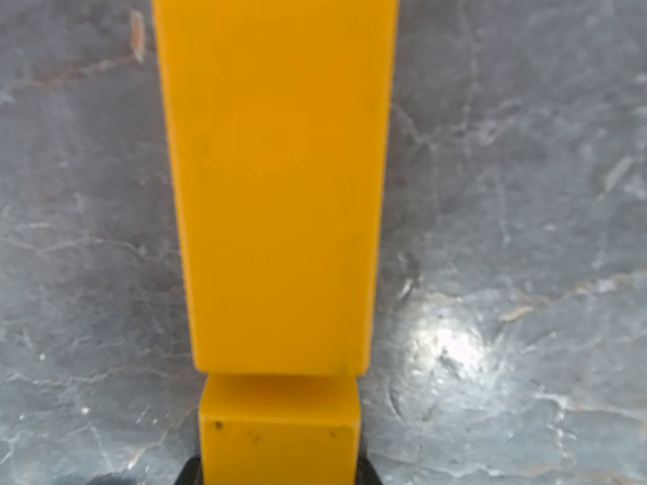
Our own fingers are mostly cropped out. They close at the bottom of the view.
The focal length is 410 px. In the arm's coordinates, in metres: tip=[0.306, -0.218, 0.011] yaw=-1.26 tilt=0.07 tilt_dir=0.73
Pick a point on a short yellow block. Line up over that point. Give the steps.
Short yellow block: at (277, 441)
Spot straight below the gripper: (276, 482)
Offset right in the image ≈ 0.001 m
Offset up in the image ≈ 0.024 m
Image right, in the arm's axes = (cos(yaw), sin(yaw)) = (cos(-1.26), sin(-1.26)) = (0.306, -0.952)
Image up, in the arm's axes = (-sin(yaw), cos(yaw)) = (0.952, 0.306)
Move = offset right · image right + offset up · image up = 0.001 · (0.306, -0.952) + 0.024 · (0.952, 0.306) = (0.023, 0.006) m
New position = tip + move = (0.306, -0.218) + (0.023, 0.006) = (0.329, -0.212) m
Distance to move = √(0.023² + 0.006²) = 0.024 m
Already lined up (within 0.02 m)? 0.024 ≥ 0.02, so no
